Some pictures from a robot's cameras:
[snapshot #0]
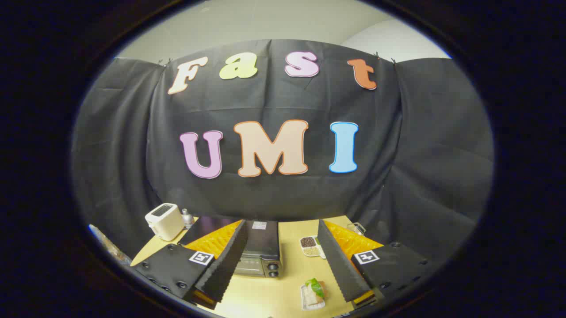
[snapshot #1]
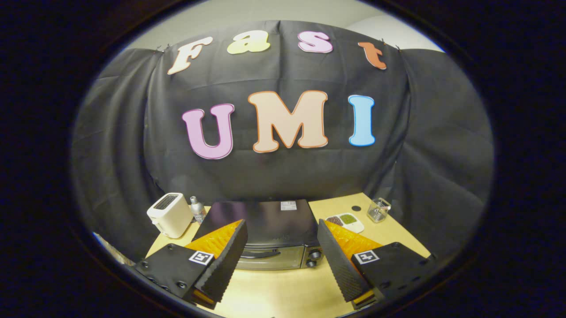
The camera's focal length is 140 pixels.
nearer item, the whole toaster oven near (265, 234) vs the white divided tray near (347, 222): The whole toaster oven
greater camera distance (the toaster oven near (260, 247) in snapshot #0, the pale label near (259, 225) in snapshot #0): The pale label
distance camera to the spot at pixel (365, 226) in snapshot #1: 0.538m
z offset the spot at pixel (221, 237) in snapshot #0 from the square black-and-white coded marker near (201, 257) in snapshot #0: 0.040m
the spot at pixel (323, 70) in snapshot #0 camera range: 0.630m
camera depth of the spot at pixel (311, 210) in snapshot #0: 0.816m
